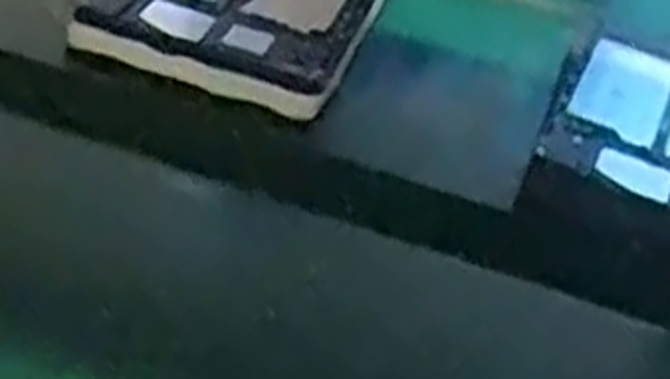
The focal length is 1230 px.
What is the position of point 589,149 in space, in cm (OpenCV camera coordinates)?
(14.4, -2.3, 71.0)

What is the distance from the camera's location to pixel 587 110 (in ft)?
2.46

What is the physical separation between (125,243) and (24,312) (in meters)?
0.07

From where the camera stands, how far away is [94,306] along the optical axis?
64.5 centimetres

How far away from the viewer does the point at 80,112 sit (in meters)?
0.66

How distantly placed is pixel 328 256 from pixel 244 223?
0.05 meters

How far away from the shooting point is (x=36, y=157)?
0.63 meters

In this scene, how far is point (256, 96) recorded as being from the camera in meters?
0.70

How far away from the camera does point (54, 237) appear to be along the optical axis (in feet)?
2.08

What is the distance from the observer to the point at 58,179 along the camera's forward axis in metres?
0.64

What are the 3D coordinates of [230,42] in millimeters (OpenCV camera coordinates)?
(-61, -86, 718)

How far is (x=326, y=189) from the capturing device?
2.325 ft

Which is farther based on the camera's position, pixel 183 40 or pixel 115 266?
pixel 183 40

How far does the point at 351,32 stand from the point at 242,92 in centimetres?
10.1

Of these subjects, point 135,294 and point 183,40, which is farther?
point 183,40

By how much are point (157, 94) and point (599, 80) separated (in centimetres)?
28.2

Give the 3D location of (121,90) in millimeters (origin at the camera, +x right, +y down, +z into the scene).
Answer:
(-118, -55, 678)

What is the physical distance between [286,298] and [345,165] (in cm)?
8.6

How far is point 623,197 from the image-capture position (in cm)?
69.0

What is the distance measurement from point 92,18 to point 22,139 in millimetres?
110
